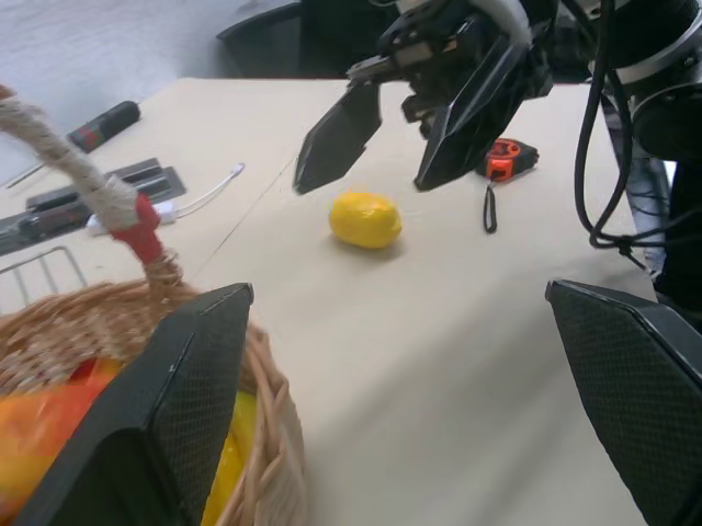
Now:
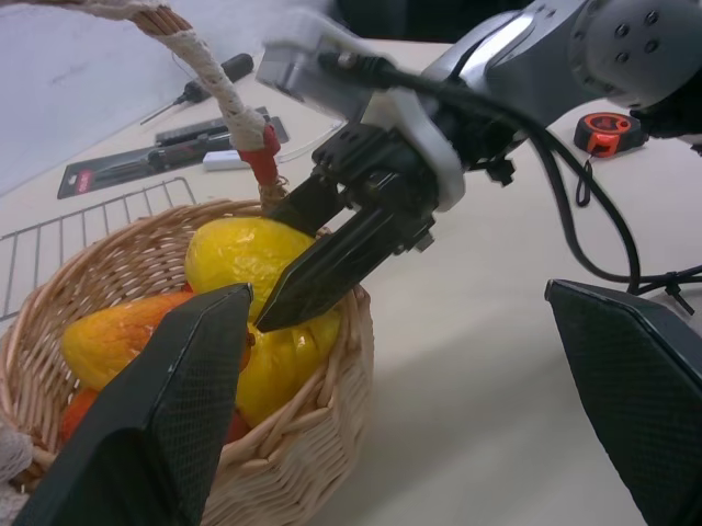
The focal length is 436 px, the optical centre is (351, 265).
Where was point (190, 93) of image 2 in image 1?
hidden
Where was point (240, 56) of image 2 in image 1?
[124, 104]
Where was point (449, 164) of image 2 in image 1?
moved
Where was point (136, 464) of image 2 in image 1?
on the gripper
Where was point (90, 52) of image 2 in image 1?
out of view
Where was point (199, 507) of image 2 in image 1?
on the gripper
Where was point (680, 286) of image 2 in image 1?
hidden
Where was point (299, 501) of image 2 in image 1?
out of view
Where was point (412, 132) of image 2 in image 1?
moved
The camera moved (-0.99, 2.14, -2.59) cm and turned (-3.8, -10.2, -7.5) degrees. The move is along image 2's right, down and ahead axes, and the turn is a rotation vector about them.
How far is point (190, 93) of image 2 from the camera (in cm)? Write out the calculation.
Match in image 1: hidden, so can't triangulate
Depth ≈ 71.2 cm
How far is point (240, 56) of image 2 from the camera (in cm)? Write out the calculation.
Match in image 1: (124, 104)
Lens distortion: small
Corrected for the turn = (124, 104) rotated by (3.8, 10.2, 7.5) degrees = (233, 60)
Disparity in x = 233 − 240 = -7 px, too small to triangulate
Depth ≈ 77.3 cm
